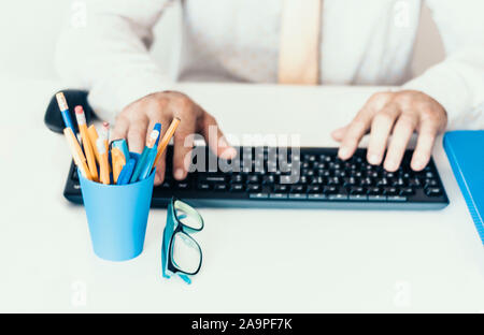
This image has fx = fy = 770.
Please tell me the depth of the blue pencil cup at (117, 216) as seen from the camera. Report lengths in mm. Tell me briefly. Around 812 millimetres.
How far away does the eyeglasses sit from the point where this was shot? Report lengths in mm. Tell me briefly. Its depth is about 885 millimetres.
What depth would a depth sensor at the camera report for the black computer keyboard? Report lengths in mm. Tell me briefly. It's about 948 millimetres away.
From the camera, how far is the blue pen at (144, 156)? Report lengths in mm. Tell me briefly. 809 millimetres from the camera.
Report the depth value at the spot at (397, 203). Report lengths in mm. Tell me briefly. Maybe 939 millimetres.
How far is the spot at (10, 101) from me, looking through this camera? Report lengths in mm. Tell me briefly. The camera is 1147 millimetres from the spot at (10, 101).
